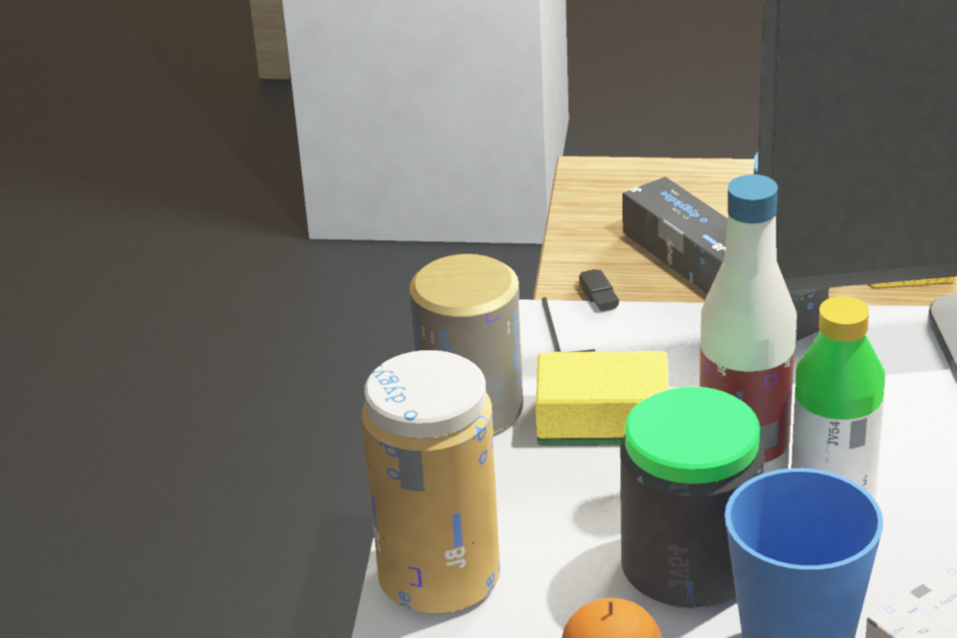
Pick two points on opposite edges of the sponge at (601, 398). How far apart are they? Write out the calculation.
Physical span ≈ 6.7 cm
Edge pixels: (601, 352), (602, 444)
Span in pixels = √((602 - 601)² + (444 - 352)²) = 92 px
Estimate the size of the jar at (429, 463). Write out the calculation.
Physical span ≈ 16.5 cm
Edge pixels: (423, 351), (438, 612)
Span in pixels = √((438 - 423)² + (612 - 351)²) = 261 px
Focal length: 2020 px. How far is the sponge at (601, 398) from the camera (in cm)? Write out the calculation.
Depth = focal length × physical span / span in pixels = 2020 × 6.7 / 92 = 147.1 cm
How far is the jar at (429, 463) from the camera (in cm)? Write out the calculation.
Depth = focal length × physical span / span in pixels = 2020 × 16.5 / 261 = 127.7 cm
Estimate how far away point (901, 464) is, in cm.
136.5
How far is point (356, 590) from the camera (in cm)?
227.6
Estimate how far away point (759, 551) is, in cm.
121.2
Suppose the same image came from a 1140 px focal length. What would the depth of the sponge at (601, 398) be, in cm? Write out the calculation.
Depth = focal length × physical span / span in pixels = 1140 × 6.7 / 92 = 83.0 cm
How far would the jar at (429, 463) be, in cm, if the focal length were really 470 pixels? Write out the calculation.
Depth = focal length × physical span / span in pixels = 470 × 16.5 / 261 = 29.7 cm
